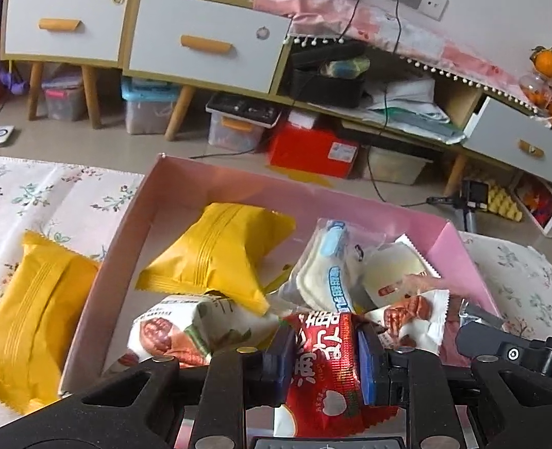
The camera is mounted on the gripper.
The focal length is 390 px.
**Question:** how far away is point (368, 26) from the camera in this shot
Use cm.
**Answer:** ~82.0 centimetres.

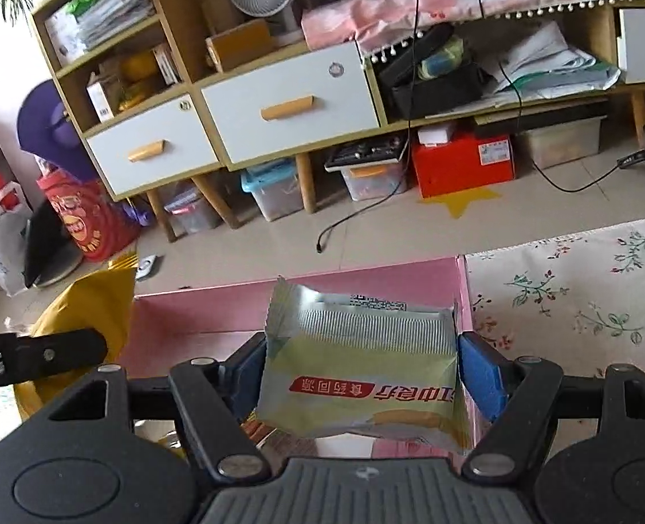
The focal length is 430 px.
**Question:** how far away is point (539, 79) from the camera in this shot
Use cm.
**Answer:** ~72.2 centimetres.

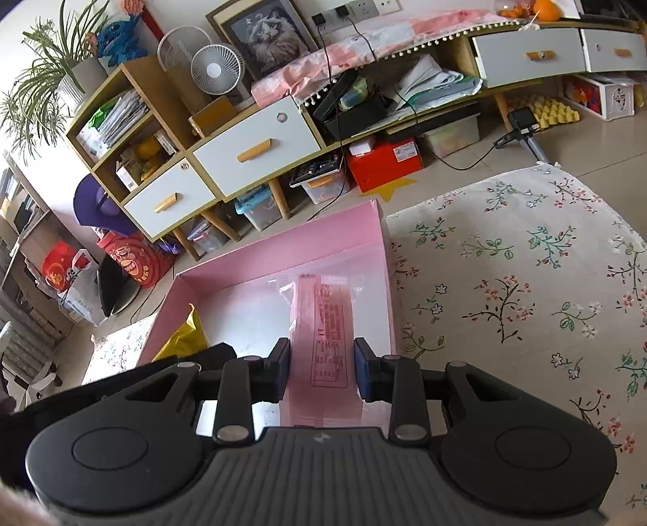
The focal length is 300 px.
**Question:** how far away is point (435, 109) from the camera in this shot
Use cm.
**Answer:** ~72.8 centimetres.

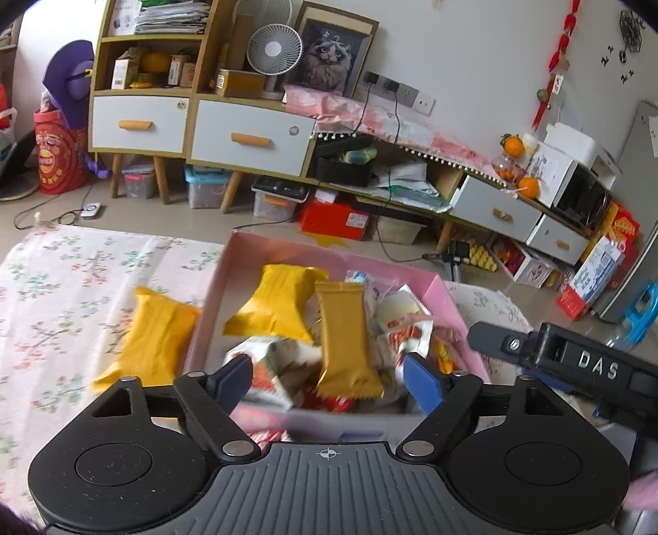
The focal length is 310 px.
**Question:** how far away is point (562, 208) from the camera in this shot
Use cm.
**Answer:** ~105.0 centimetres.

